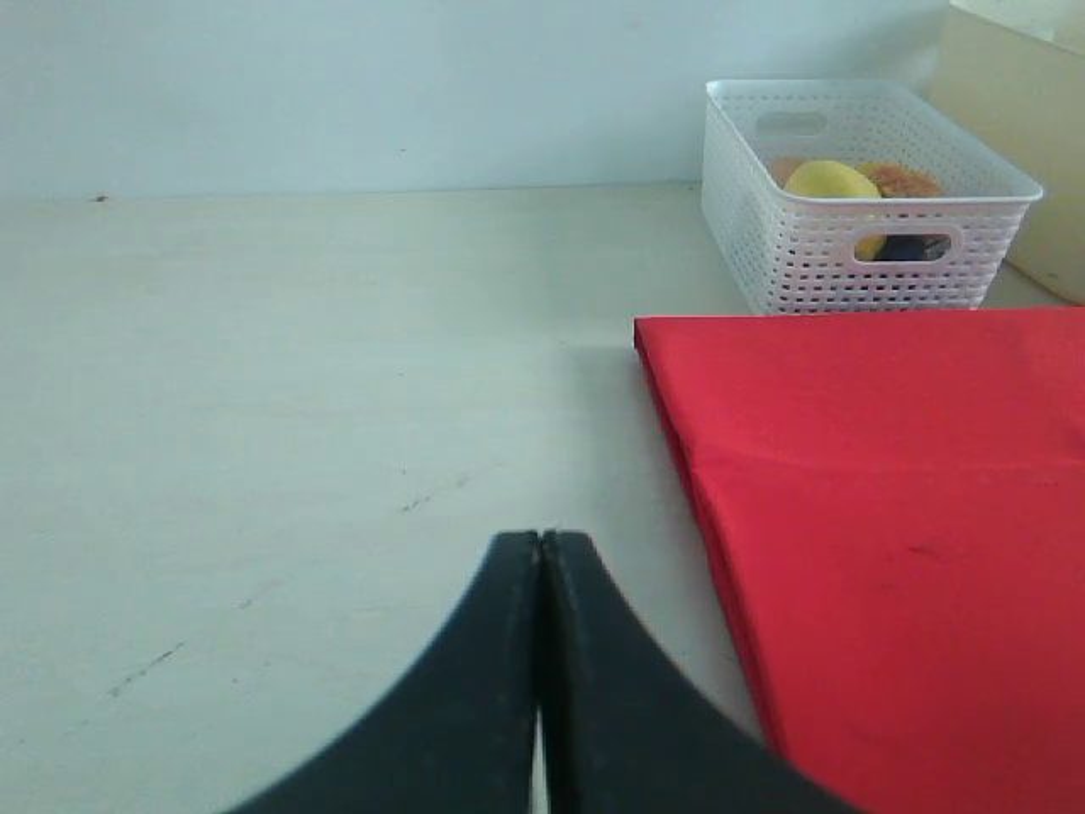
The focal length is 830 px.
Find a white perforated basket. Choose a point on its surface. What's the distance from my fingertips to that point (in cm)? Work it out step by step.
Where the fingertips would meet: pixel (550, 591), depth ≈ 12.0 cm
White perforated basket: pixel (848, 255), depth ≈ 46.4 cm
Ahead = object depth − fingertip depth = 46.4 − 12.0 = 34.4 cm
Right of the fingertips ≈ 16.9 cm
Down from the fingertips ≈ -9.5 cm
Straight-line distance = √(ahead² + right² + down²) = √(34.4² + 16.9² + (-9.5)²) = 39.5 cm
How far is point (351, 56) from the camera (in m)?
0.604
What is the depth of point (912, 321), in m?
0.462
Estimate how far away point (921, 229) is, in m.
0.454
